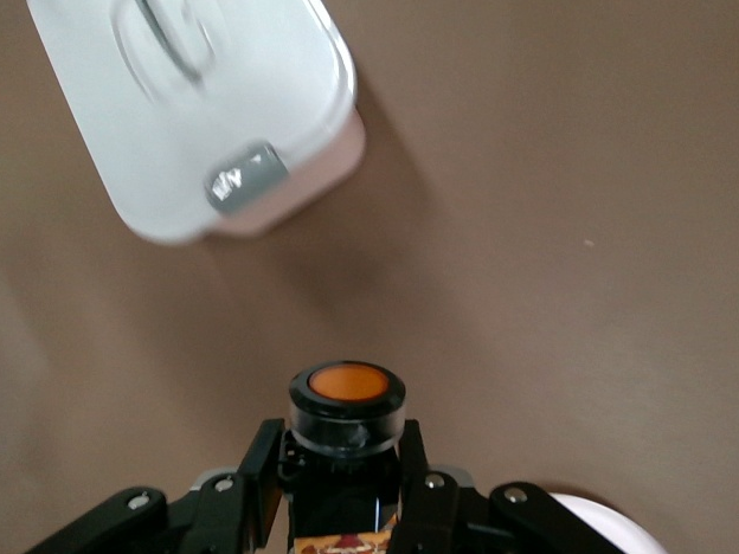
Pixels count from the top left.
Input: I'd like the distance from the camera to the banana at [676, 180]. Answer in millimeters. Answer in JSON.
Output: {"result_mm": null}
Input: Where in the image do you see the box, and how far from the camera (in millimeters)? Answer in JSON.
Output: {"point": [108, 133], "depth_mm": 396}
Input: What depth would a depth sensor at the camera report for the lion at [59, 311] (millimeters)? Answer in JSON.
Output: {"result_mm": null}
